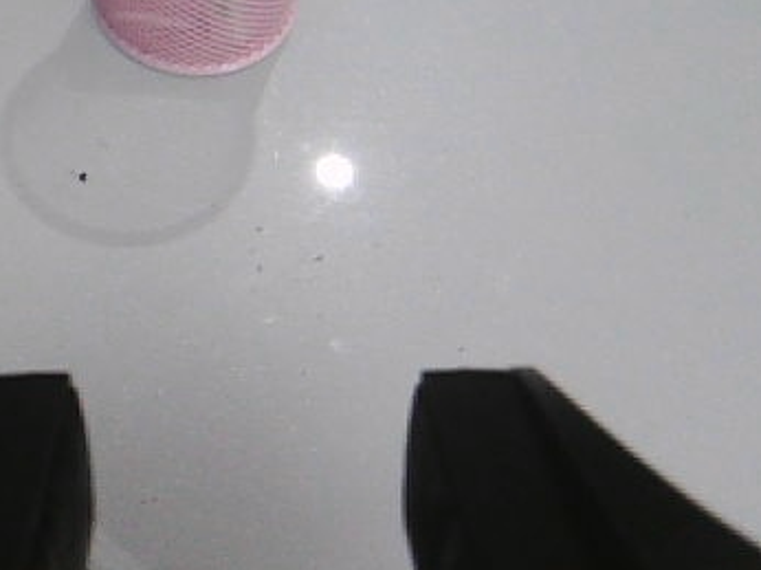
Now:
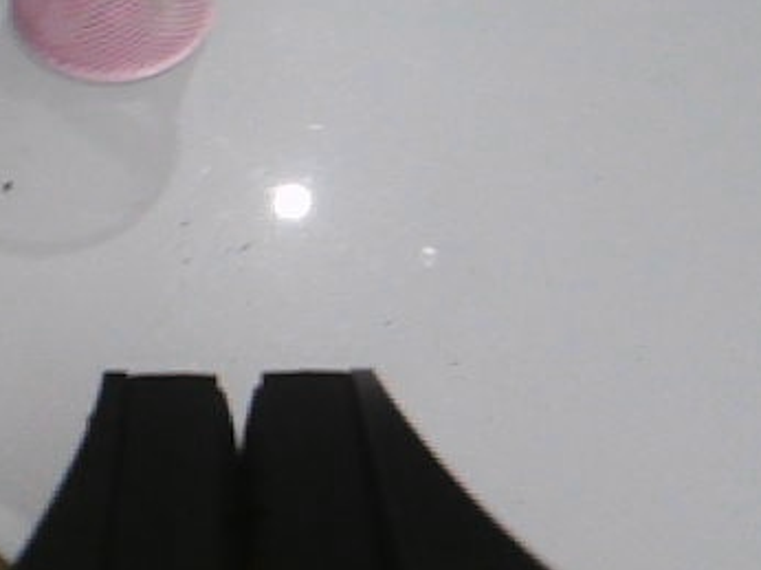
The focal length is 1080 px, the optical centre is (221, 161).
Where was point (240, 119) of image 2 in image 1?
[314, 124]
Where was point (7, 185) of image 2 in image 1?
[82, 176]
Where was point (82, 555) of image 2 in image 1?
on the gripper
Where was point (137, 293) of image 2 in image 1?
[203, 292]
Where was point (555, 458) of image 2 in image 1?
hidden
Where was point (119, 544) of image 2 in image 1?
on the gripper
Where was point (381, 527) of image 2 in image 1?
on the gripper
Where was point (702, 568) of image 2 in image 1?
out of view
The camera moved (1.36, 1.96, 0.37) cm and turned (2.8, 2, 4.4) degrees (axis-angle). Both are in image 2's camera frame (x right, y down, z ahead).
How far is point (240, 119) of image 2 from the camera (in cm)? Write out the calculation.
In image 1: (314, 124)
Lens distortion: small
Without the rotation = (314, 124) rotated by (-2.8, -2, -4.4) degrees = (275, 171)
Shift in y = 171 − 119 = 52 px
Pixels from centre = 171 − 161 = 10 px
Depth = (focal length × move down − pixels from centre × move ahead) ÷ shift = (1080 × 1.96 − 10 × 0.37) ÷ 52 = (2116.8 − 3.7) ÷ 52 = 2113.1 ÷ 52 = 40.6 cm
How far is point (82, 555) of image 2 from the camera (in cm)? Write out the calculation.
In image 1: it moves with the camera, so can't triangulate
Depth ≈ 8.5 cm
